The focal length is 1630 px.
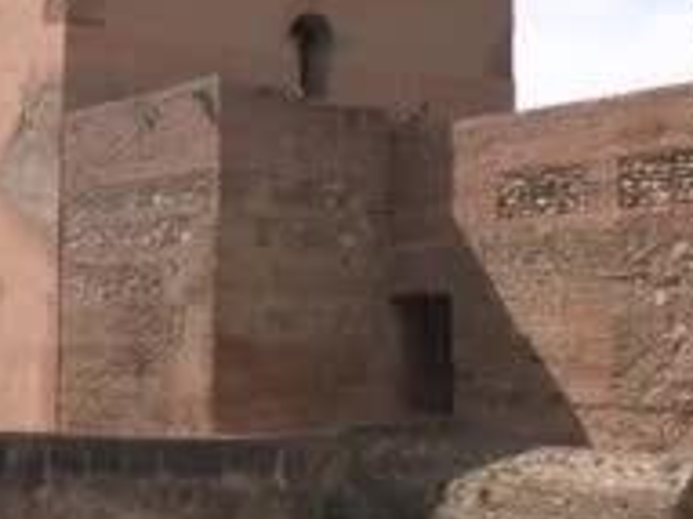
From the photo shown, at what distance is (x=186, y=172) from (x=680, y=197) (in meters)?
3.86

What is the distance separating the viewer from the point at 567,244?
12.2 metres

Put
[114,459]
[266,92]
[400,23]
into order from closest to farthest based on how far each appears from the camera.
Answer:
[114,459], [266,92], [400,23]

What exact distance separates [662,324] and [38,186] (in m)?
6.13

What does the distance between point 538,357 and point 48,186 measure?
4.95m

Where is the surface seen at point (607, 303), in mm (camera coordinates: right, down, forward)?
(1795, 295, 11934)

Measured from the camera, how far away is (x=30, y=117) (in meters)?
15.1

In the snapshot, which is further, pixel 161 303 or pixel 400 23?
pixel 400 23

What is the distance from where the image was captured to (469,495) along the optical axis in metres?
11.8

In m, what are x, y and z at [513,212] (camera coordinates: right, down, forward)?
(1.23, -0.36, 12.68)

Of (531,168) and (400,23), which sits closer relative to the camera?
(531,168)

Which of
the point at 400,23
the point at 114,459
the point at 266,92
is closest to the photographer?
the point at 114,459

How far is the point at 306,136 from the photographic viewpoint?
43.5ft

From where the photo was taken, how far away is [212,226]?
42.1 feet

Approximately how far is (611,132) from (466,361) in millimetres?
2148

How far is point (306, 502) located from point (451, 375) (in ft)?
6.67

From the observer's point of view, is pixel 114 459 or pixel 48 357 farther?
pixel 48 357

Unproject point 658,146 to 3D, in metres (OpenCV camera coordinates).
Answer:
(2.10, -0.78, 11.67)

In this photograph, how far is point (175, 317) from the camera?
1317 centimetres

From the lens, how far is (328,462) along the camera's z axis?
1241cm

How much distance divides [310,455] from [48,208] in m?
3.99

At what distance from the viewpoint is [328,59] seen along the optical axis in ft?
53.3

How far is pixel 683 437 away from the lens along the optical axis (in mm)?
11364
